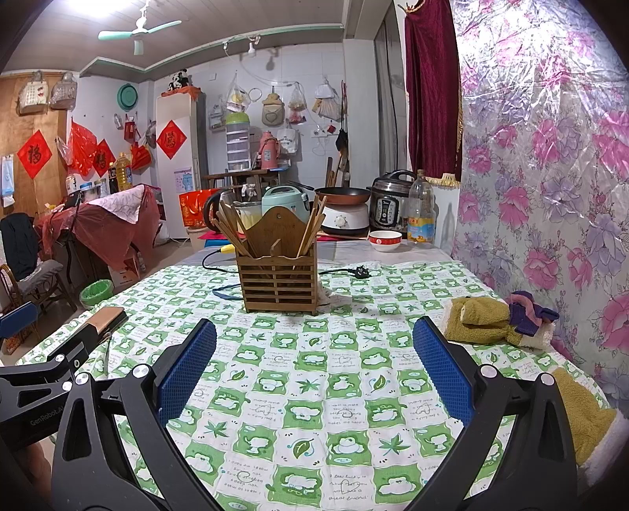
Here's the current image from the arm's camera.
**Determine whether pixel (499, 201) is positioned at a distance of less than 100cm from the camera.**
yes

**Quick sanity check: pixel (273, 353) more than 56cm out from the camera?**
no

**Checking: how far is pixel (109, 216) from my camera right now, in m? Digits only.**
1.225

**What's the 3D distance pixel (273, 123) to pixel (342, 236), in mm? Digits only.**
1870

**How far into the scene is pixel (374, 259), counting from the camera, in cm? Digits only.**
76.4

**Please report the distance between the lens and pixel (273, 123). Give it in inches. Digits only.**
89.4

